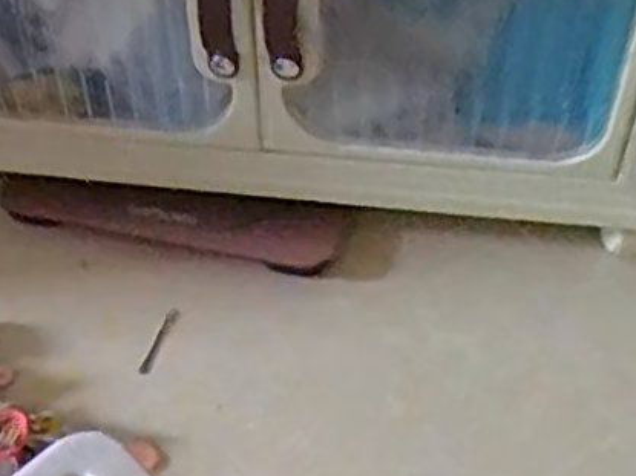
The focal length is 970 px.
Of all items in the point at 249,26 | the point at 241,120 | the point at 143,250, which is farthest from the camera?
the point at 143,250

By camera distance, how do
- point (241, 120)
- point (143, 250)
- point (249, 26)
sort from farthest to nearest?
point (143, 250) → point (241, 120) → point (249, 26)

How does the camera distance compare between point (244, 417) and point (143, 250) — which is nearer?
point (244, 417)

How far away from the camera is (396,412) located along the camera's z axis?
2.022 ft

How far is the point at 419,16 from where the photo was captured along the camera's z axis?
56.6 cm

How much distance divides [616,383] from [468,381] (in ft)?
0.300

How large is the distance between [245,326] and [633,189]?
10.29 inches

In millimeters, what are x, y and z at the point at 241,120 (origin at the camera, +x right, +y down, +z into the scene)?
(-50, -77, 631)

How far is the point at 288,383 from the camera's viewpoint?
0.629 m

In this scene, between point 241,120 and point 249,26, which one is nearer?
point 249,26

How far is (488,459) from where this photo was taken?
59.4 cm

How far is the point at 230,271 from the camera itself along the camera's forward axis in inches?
27.06

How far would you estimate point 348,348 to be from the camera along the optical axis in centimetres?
64.7

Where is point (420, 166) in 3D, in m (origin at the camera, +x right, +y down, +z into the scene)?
(0.068, -0.048, 0.653)

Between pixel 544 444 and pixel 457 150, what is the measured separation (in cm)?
19.0

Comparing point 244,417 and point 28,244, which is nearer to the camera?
point 244,417

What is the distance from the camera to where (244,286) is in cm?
67.9

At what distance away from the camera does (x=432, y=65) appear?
59.2 centimetres

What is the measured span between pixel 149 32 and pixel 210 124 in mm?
73

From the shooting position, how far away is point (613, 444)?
23.66 inches

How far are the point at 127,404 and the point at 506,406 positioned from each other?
236 millimetres

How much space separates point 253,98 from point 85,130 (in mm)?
141

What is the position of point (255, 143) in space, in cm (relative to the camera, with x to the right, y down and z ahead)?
(-4.2, -6.3, 64.8)
